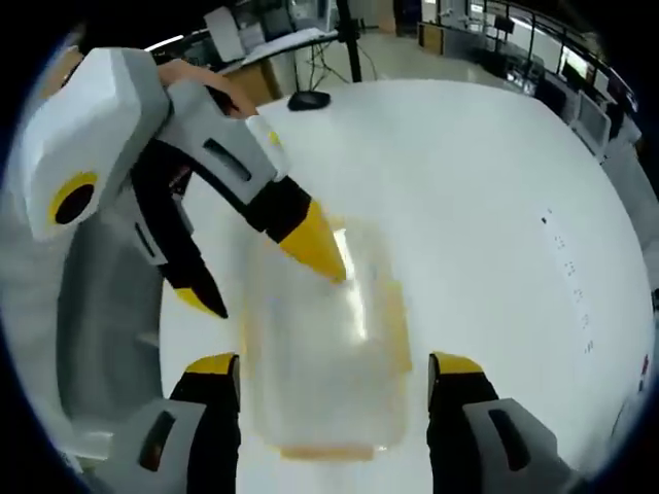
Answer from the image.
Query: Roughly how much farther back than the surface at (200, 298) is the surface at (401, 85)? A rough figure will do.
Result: 28 cm
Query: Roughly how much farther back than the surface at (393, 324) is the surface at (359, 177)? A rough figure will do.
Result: 9 cm
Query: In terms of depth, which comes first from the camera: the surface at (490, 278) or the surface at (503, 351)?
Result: the surface at (503, 351)
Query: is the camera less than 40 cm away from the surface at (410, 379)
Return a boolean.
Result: true
